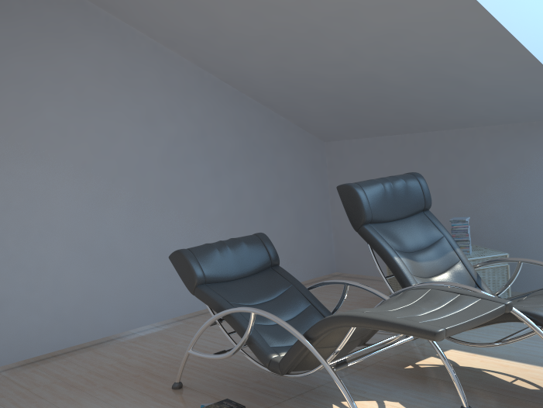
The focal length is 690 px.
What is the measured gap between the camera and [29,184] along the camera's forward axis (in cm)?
545

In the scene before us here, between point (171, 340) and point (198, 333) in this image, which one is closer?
point (198, 333)

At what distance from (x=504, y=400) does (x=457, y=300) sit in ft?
2.82

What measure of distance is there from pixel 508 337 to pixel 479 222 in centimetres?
248

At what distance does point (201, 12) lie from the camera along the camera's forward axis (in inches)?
216

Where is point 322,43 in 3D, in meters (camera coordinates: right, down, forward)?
(0.40, -1.25, 5.47)

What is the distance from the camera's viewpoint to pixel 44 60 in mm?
5547

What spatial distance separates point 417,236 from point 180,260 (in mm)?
1605

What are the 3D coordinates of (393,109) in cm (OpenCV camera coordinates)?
(110, -85, 635)

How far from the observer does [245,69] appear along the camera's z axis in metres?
6.33

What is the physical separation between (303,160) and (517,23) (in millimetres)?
3090

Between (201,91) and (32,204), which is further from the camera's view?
(201,91)

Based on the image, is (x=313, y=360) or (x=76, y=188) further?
(x=76, y=188)

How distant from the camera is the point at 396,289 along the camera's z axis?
5941 mm

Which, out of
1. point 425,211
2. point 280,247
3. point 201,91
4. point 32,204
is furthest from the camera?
point 280,247

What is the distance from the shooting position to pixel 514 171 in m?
6.04

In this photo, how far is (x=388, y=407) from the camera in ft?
12.9

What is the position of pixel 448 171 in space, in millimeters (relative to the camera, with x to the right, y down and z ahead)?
(1641, -302, 6520)

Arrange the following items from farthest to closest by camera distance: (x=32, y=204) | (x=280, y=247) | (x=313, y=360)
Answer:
1. (x=280, y=247)
2. (x=32, y=204)
3. (x=313, y=360)

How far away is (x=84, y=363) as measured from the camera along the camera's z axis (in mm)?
5312

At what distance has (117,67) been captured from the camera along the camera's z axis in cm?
598

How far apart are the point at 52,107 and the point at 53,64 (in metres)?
0.35

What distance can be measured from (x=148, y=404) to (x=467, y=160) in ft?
12.1
